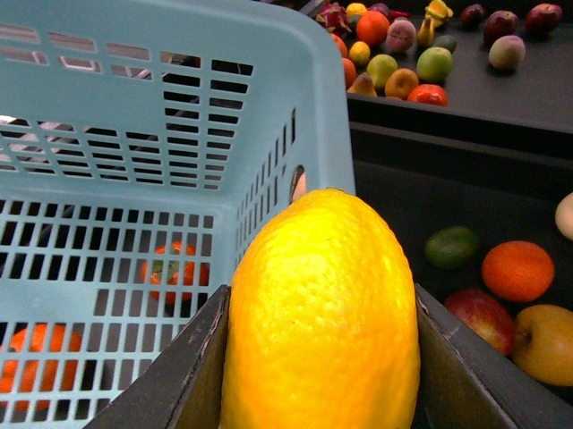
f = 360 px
**Between the red apple and the green fruit, what's closest to the camera?**
the red apple

**Estimate the green fruit's real width, not how big it looks in the image. Report lengths in centimetres.**
5.4 centimeters

**What distance separates the pale blue basket from the camera, in centimetres?**
21.3 centimeters

**How far apart, point to point, are the lemon @ (x=322, y=332) and the red apple @ (x=479, y=316), in centimetres?**
38.8 centimeters

